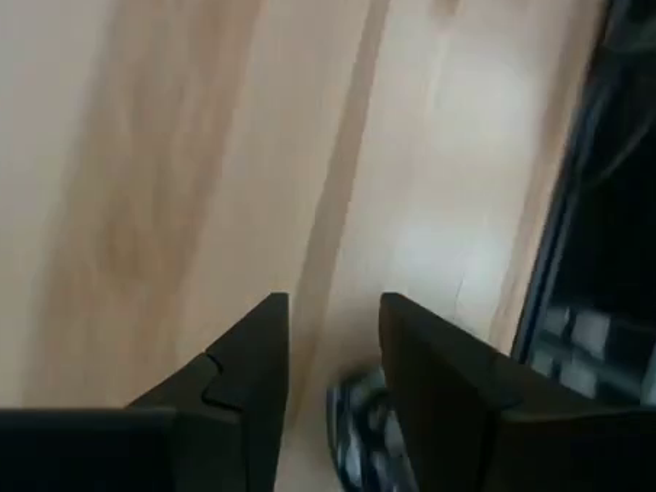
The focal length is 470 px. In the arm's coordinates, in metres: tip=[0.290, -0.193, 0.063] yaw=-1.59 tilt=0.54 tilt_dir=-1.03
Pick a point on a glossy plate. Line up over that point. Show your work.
Glossy plate: at (359, 431)
Going straight down, the gripper lands at: (233, 274)
Error right in the image ≈ 0.047 m
Error up in the image ≈ -0.066 m
Image right, in the arm's axes = (cos(yaw), sin(yaw)) = (cos(-1.59), sin(-1.59)) = (-0.019, -1.000)
Image up, in the arm's axes = (-sin(yaw), cos(yaw)) = (1.000, -0.019)
Move = error right * image right + error up * image up = 0.047 * (-0.019, -1.000) + (-0.066) * (1.000, -0.019) = (-0.067, -0.046) m
Target = tip + move = (0.290, -0.193) + (-0.067, -0.046) = (0.223, -0.239) m
Distance to move = sqrt((-0.067)^2 + (-0.046)^2) = 0.081 m
Lined up before moving (within 0.02 m)? 0.081 >= 0.02, so no
